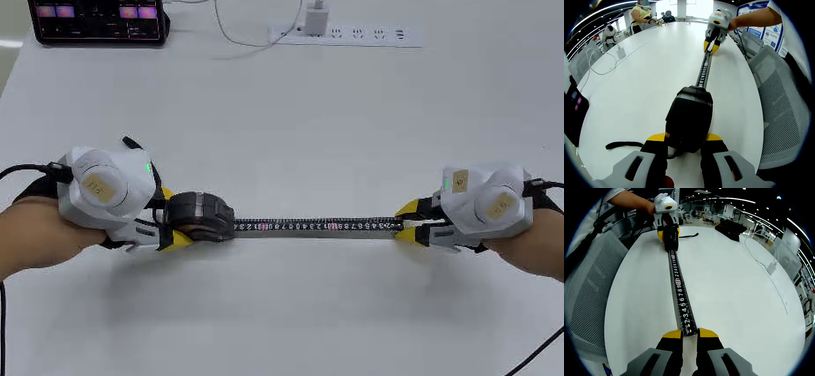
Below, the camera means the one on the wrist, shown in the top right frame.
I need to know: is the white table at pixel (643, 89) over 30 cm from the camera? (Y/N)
N
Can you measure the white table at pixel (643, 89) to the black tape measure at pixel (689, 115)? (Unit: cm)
17.5 cm
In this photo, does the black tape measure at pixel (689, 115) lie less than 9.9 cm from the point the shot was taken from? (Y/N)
Y
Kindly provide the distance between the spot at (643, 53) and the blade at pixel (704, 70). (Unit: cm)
30.0 cm
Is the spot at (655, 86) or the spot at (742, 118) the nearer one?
The spot at (742, 118)
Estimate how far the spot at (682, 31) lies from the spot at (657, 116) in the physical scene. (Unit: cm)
71.5 cm
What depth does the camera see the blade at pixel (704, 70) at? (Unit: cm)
22.8 cm
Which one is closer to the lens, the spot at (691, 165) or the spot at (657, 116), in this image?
The spot at (691, 165)
